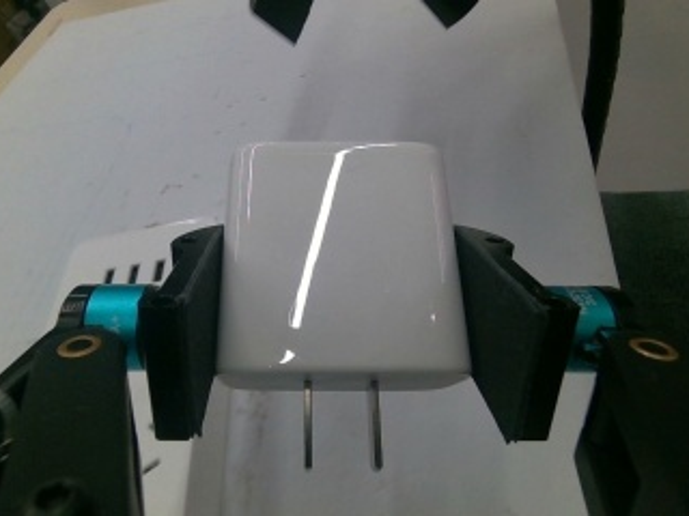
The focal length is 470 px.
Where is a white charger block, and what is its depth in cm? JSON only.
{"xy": [341, 317], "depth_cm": 9.3}
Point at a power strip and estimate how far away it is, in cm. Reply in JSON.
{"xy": [125, 259], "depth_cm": 23.6}
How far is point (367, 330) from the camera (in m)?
0.091
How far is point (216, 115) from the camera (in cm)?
34.1
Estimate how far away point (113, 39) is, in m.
0.471
